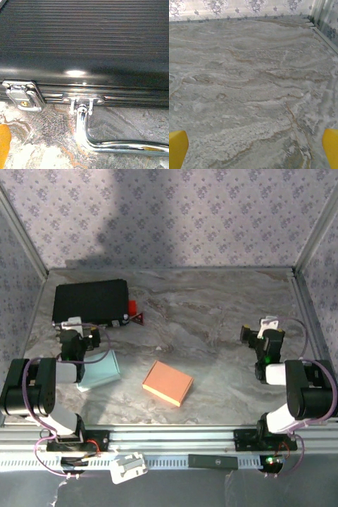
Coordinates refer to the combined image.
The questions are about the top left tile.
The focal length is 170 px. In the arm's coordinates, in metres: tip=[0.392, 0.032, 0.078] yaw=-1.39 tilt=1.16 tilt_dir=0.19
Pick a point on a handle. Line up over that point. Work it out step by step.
Handle: pixel (124, 144)
Spot straight below the gripper: (96, 160)
Gap right in the picture: about 0.023 m
Gap up in the picture: about 0.009 m
Picture right, in the arm's axes = (cos(yaw), sin(yaw)) = (cos(-1.39), sin(-1.39)) = (0.180, -0.984)
Picture up, in the arm's axes = (-sin(yaw), cos(yaw)) = (0.984, 0.180)
Move = gap right * picture right + gap up * picture up = 0.023 * (0.180, -0.984) + 0.009 * (0.984, 0.180) = (0.013, -0.021) m
New position = tip + move = (0.392, 0.032) + (0.013, -0.021) = (0.405, 0.011) m
Length of the move = sqrt(0.013^2 + (-0.021)^2) = 0.025 m
Lined up before the move (within 0.02 m)? 0.025 >= 0.02, so no
